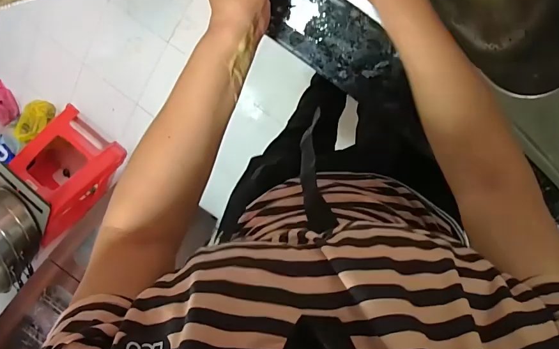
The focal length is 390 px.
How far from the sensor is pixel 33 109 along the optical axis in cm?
155.1

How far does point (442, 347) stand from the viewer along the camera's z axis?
169mm

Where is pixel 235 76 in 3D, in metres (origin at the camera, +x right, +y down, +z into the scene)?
(-0.042, -0.091, 0.356)

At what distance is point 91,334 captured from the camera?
21.7 centimetres

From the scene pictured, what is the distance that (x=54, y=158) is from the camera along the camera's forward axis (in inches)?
67.36

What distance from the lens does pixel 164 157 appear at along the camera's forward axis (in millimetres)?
333

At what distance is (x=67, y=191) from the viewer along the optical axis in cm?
133.7

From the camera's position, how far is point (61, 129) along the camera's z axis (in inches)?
57.62

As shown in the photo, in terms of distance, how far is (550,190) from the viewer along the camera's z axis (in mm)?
469

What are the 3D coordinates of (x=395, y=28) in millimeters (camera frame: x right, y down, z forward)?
(112, -142, 350)

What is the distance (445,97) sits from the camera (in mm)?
336
